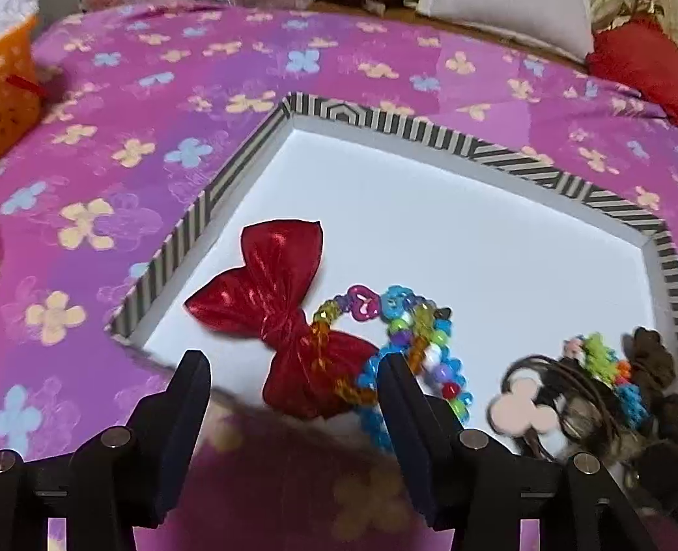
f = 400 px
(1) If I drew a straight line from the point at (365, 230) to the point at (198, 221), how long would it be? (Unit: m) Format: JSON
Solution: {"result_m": 0.104}
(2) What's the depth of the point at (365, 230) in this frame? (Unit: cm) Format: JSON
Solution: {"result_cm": 25.5}
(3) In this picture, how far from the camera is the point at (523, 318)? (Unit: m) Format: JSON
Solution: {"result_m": 0.227}
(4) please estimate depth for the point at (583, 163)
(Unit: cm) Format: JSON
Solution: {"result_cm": 34.7}
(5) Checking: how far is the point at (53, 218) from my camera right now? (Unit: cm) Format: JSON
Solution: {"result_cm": 23.5}
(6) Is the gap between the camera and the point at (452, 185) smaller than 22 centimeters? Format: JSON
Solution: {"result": false}
